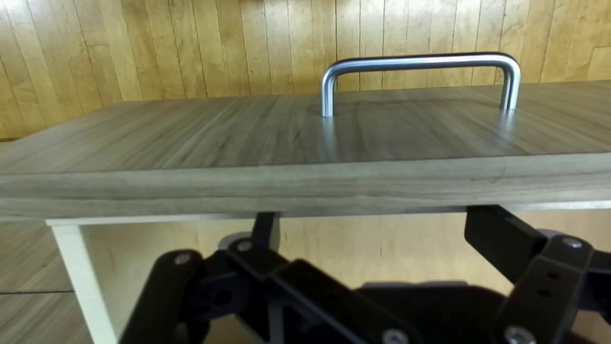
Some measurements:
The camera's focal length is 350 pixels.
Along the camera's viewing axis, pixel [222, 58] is 888 mm out.
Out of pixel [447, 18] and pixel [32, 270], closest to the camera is pixel [32, 270].
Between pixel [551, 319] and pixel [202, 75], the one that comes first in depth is pixel [551, 319].
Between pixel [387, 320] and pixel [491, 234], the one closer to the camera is pixel [387, 320].
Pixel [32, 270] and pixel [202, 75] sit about 631 mm from each other.
